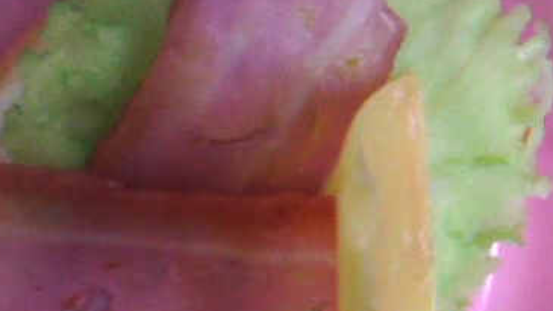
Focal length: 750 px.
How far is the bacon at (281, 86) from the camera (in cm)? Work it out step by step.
Physical size ≈ 4.0 cm
Opposite edges: (169, 27), (349, 122)
Size in pixels = √((349 - 169)² + (122 - 27)²) = 204 px
Distance = focal length × physical size / size in pixels = 750 × 4.0 / 204 = 14.7 cm
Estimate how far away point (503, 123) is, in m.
0.172
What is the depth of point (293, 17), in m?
0.140
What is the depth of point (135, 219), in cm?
13.2
